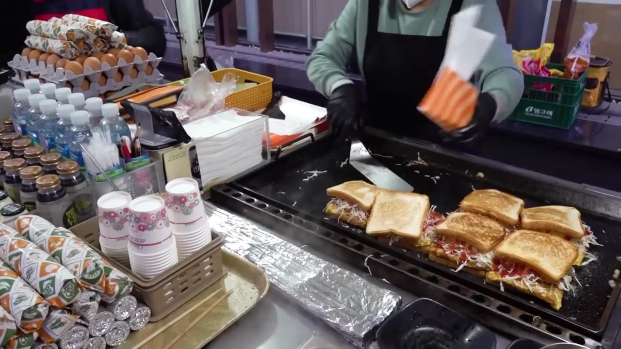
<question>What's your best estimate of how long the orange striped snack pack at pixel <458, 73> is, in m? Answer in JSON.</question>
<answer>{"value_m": 0.25}</answer>
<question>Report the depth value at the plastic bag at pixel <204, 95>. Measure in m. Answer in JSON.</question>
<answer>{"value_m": 1.52}</answer>
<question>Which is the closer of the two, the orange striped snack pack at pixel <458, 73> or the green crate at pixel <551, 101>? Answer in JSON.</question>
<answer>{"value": "orange striped snack pack"}</answer>
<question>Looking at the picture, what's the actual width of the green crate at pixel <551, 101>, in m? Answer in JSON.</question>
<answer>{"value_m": 0.23}</answer>
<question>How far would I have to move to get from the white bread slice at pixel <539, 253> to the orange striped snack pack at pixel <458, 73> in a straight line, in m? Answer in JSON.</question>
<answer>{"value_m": 0.40}</answer>
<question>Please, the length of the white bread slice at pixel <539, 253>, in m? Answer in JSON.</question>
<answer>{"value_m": 0.12}</answer>
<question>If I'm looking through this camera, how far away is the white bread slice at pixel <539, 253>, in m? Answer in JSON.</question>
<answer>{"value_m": 1.09}</answer>
